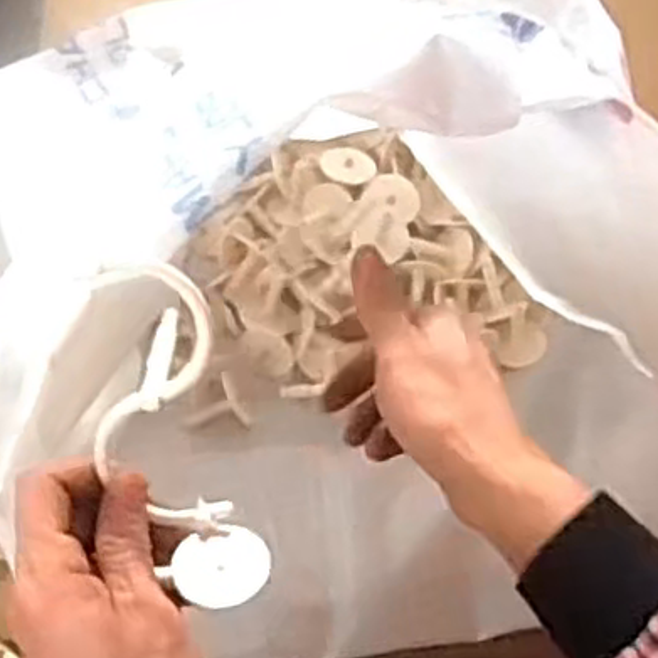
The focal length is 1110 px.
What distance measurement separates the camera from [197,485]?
660 millimetres

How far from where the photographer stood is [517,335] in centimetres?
70.9

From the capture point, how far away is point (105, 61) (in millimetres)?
724

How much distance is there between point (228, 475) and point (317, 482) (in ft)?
0.18

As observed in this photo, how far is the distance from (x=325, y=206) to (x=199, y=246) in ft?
0.28

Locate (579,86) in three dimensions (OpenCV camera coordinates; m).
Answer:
(0.110, -0.107, 0.506)

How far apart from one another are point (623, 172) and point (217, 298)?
267mm

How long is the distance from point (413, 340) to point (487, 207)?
0.17m

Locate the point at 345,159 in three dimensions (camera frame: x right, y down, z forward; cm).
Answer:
(1.1, -11.1, 73.9)

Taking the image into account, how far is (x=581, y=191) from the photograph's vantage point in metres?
0.59

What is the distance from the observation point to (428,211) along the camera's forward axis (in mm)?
759

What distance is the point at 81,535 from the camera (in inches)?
15.99

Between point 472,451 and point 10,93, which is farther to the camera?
point 10,93

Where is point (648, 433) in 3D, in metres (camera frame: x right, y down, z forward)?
(0.189, 0.062, 0.671)

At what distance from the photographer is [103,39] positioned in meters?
0.72

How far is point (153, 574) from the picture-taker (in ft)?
1.32

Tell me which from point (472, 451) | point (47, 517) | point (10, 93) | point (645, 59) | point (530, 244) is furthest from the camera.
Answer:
point (645, 59)

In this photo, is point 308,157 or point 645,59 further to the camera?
point 645,59

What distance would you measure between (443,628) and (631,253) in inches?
9.41

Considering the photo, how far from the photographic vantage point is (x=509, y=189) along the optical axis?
60.7 centimetres

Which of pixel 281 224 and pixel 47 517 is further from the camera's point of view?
pixel 281 224

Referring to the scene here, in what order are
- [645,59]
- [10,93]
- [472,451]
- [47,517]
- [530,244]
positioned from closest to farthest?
[47,517] → [472,451] → [530,244] → [10,93] → [645,59]

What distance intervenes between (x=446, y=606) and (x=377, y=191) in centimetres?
26.8
